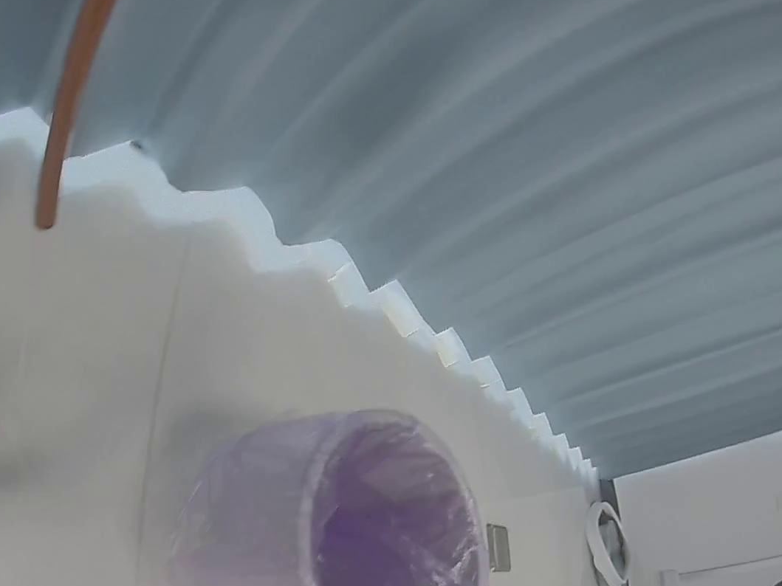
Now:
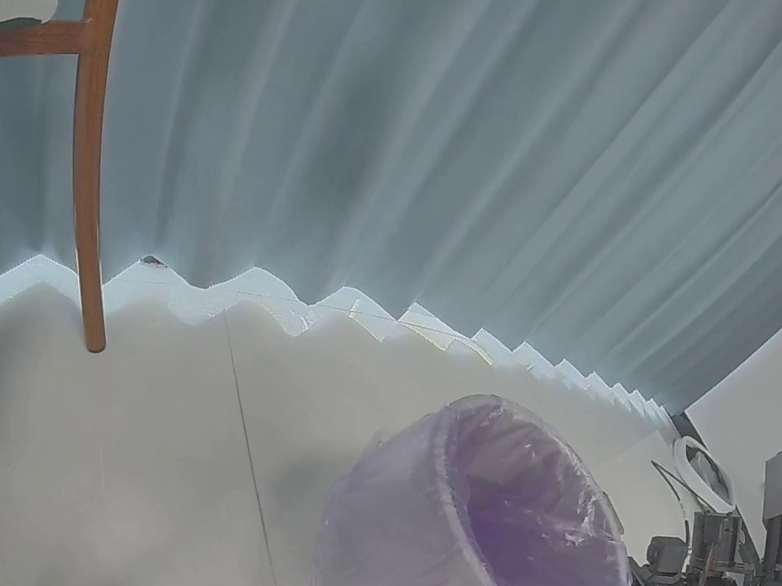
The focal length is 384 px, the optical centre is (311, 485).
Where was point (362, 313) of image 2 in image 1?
[337, 272]
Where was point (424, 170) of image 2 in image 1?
[455, 159]
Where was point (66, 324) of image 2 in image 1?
[24, 189]
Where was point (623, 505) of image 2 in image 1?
[516, 544]
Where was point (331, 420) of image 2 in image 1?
[260, 372]
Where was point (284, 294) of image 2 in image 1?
[263, 225]
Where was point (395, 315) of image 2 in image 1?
[370, 285]
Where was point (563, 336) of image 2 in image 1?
[527, 366]
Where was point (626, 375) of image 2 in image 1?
[575, 429]
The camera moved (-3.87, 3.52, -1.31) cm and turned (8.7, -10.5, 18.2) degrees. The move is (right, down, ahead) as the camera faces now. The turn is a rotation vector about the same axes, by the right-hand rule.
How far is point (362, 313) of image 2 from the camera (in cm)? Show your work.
Match in image 1: (337, 272)
Lens distortion: too large to triangulate
Depth ≈ 78.5 cm
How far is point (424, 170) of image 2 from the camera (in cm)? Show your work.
Match in image 1: (455, 159)
Lens distortion: too large to triangulate
Depth ≈ 53.8 cm
